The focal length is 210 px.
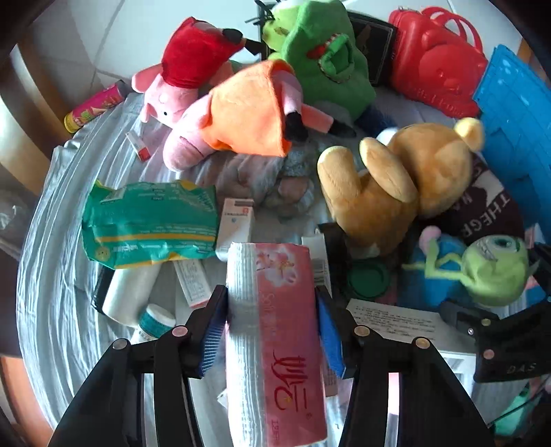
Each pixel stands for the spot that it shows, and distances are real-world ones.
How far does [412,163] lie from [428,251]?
7.8 centimetres

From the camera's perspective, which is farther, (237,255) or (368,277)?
(368,277)

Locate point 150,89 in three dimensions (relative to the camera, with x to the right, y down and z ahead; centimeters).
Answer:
(-18.9, -22.7, 23.1)

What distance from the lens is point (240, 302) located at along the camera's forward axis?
10.3 centimetres

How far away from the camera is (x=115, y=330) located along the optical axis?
18.1cm

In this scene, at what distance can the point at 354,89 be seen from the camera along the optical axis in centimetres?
25.8

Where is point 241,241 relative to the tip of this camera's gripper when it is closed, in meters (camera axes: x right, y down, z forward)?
(-0.027, -0.028, 0.062)

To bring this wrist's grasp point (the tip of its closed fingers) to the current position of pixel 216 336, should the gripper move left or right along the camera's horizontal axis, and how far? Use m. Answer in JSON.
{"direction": "left", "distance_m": 0.025}

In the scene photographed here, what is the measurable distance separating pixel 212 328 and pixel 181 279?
0.14m

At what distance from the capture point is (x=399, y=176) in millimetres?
135

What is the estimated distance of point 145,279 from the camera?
7.10 inches

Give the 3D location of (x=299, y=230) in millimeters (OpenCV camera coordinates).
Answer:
(30, -5, 227)

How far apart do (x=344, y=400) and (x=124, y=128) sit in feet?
1.86

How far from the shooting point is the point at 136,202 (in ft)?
0.53

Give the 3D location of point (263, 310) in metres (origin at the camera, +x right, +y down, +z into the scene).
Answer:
(-0.004, 0.037, 0.099)

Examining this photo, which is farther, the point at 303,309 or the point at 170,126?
the point at 170,126

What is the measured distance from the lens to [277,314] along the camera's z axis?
0.323 feet

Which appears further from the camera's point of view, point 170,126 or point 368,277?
point 170,126

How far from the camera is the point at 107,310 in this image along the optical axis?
15.3cm

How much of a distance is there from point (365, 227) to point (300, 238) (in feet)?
0.26

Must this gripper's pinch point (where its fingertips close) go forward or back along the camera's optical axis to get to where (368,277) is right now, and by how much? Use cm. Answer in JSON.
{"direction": "forward", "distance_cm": 3.6}

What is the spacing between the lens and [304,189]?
23.7 centimetres

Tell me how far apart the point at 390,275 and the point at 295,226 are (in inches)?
4.38

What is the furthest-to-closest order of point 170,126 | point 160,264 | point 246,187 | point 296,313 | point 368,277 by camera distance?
point 170,126, point 246,187, point 160,264, point 368,277, point 296,313

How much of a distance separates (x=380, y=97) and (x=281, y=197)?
35.6cm

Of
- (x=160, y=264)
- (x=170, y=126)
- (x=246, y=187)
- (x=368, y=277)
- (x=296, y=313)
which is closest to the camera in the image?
(x=296, y=313)

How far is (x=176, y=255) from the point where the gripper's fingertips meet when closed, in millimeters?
99
